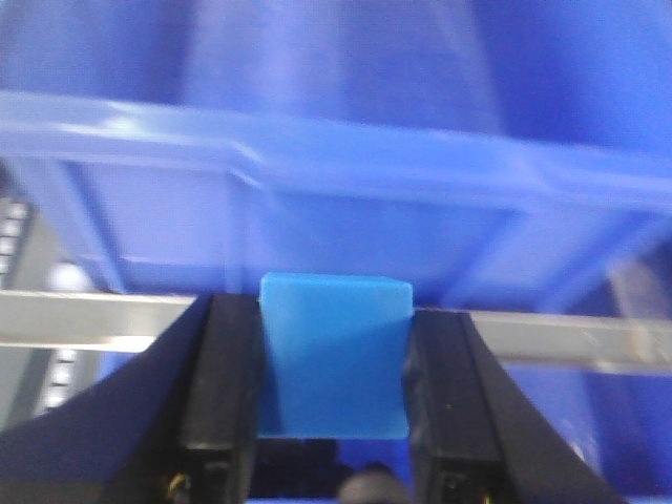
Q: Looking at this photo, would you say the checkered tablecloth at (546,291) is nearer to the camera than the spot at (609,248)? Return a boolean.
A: checkered tablecloth not visible
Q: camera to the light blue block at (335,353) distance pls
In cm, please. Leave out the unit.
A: 11.4
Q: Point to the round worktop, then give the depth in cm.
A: round worktop not found
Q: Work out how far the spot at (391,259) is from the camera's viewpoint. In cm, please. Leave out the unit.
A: 29.5
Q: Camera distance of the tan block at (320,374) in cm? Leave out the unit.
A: not in this picture
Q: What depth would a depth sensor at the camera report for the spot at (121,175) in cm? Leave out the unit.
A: 22.3
